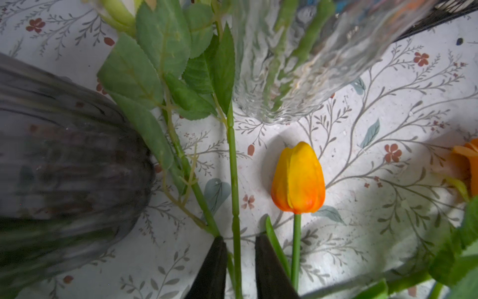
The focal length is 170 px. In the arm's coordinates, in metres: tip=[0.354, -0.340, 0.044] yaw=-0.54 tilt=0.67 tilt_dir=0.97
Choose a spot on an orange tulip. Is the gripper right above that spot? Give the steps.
Orange tulip: at (297, 192)
Where the gripper would land: (237, 231)
Gap right in the picture ≈ 0.037 m
Gap up in the picture ≈ 0.027 m
Picture right, in the arm's axes = (cos(yaw), sin(yaw)) = (cos(-0.54), sin(-0.54)) = (0.858, -0.514)
Picture up, in the arm's axes = (-sin(yaw), cos(yaw)) = (0.514, 0.858)
Move = gap right · picture right + gap up · picture up = 0.037 · (0.858, -0.514) + 0.027 · (0.514, 0.858) = (0.046, 0.004) m
Goal = tip + move = (0.354, -0.340) + (0.046, 0.004) = (0.400, -0.336) m
Length of the move = √(0.046² + 0.004²) = 0.046 m
Lined up (within 0.02 m)? 0.046 ≥ 0.02, so no
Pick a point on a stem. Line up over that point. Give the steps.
Stem: at (296, 243)
Where the gripper would land: (237, 231)
Gap right in the picture ≈ 0.041 m
Gap up in the picture ≈ -0.007 m
Picture right, in the arm's axes = (cos(yaw), sin(yaw)) = (cos(-0.54), sin(-0.54)) = (0.858, -0.514)
Picture up, in the arm's axes = (-sin(yaw), cos(yaw)) = (0.514, 0.858)
Move = gap right · picture right + gap up · picture up = 0.041 · (0.858, -0.514) + (-0.007) · (0.514, 0.858) = (0.032, -0.027) m
Goal = tip + move = (0.354, -0.340) + (0.032, -0.027) = (0.386, -0.367) m
Length of the move = √(0.032² + (-0.027)²) = 0.042 m
Lined up before the move (within 0.02 m)? 0.042 ≥ 0.02, so no
